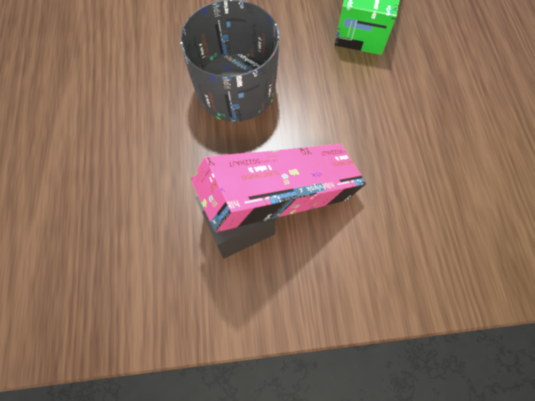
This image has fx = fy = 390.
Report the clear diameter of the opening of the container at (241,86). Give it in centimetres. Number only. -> 8.1
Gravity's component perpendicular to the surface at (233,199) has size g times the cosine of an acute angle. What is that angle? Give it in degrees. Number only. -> 32
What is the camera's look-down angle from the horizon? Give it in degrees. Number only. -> 69
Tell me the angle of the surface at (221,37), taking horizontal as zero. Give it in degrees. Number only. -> 88
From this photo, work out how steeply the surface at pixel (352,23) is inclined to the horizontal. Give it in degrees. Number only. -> 90
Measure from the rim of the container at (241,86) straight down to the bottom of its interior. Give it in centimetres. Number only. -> 6.4
